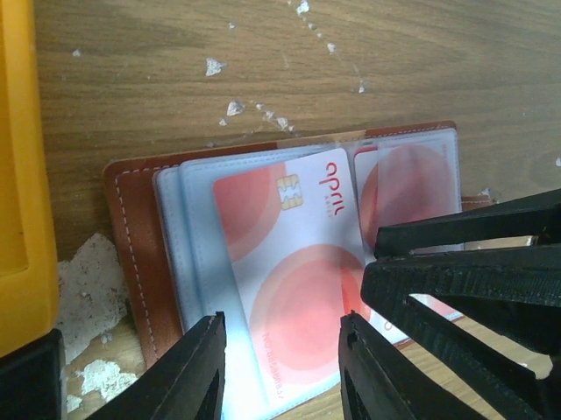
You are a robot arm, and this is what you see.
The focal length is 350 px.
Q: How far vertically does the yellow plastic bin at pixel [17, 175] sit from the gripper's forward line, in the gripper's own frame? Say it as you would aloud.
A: five centimetres up
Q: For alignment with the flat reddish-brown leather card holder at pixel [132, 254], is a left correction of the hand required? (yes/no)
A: yes
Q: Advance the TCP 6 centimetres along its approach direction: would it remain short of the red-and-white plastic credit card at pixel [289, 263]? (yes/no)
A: no
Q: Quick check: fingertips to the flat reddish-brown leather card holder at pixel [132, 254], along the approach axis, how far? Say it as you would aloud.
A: two centimetres
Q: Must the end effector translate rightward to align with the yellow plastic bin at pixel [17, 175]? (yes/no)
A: no
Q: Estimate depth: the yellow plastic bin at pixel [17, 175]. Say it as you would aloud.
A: seven centimetres
